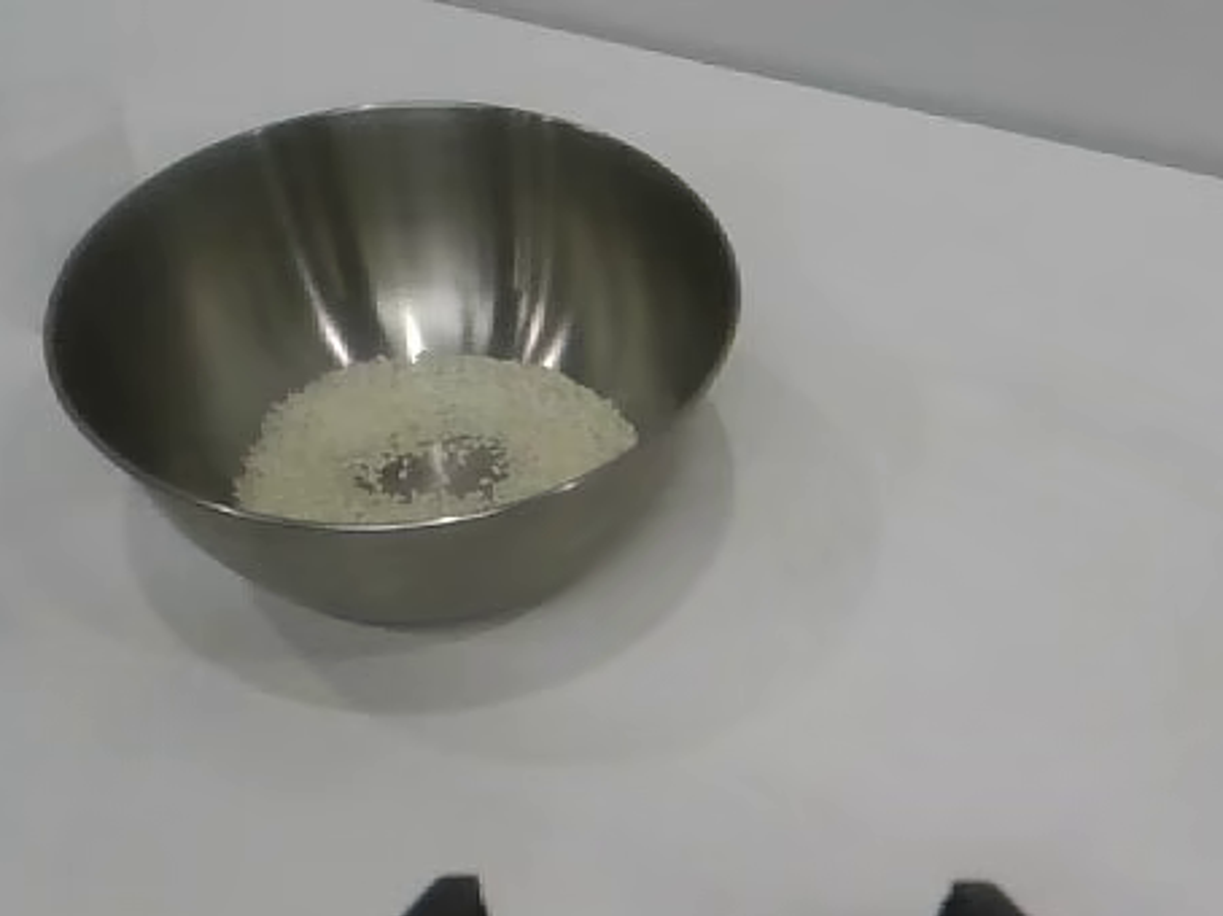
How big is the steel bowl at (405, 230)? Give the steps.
Physical size ≈ 21.1 cm
Edge pixels: (119, 203), (664, 475)
Apparent size = √((664 − 119)² + (475 − 203)²) = 609 px
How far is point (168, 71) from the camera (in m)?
0.719
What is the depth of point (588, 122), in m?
0.699
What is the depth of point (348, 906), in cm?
40.5
